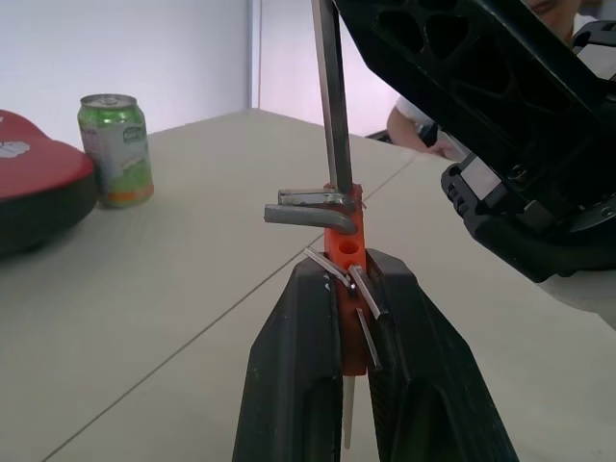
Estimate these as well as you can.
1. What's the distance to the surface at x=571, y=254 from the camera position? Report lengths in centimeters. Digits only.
9.2
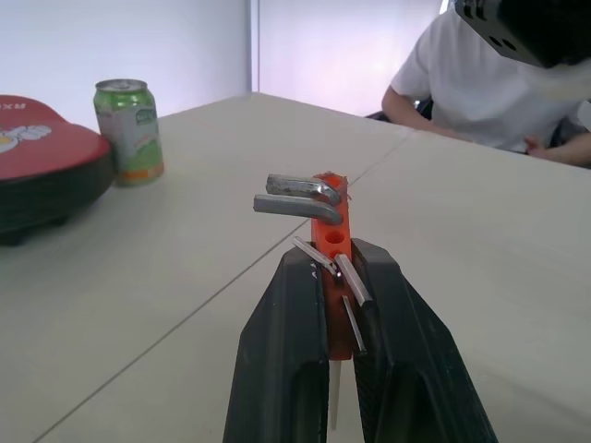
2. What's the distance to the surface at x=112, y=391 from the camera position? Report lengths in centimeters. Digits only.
21.6
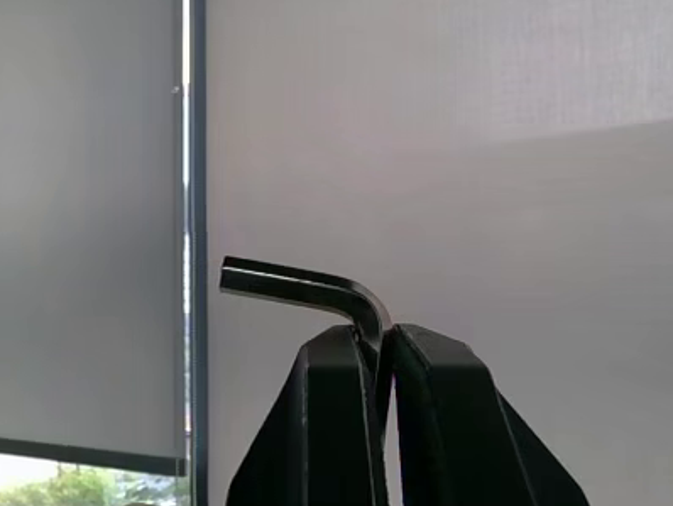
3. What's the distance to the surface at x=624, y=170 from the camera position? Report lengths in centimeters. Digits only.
67.2
